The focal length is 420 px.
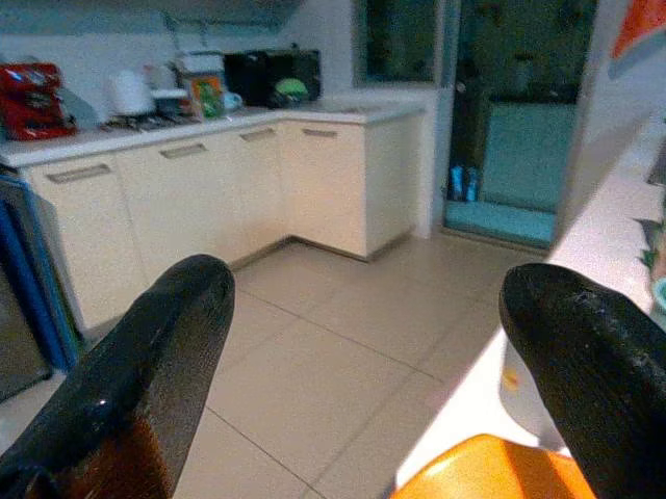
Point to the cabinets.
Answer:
(209, 187)

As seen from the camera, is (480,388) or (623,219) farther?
(623,219)

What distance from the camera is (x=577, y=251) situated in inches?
20.27

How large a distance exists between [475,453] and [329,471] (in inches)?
36.60

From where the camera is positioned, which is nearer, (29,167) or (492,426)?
(492,426)

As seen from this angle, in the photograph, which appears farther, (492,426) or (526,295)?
(492,426)

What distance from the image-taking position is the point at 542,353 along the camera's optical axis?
0.272ft

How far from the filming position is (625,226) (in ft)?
1.879

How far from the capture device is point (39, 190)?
48.98 inches

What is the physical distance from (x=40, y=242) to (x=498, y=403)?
135.1 cm

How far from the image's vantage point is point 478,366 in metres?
0.341

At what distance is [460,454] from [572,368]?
0.467 ft

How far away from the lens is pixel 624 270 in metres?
0.473

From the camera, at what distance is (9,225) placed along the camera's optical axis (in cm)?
118.9

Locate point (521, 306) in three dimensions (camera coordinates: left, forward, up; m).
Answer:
(-0.041, 0.091, -0.013)

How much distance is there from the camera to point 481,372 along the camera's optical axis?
335mm

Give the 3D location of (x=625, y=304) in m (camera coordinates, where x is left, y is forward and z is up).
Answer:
(-0.053, 0.076, -0.011)
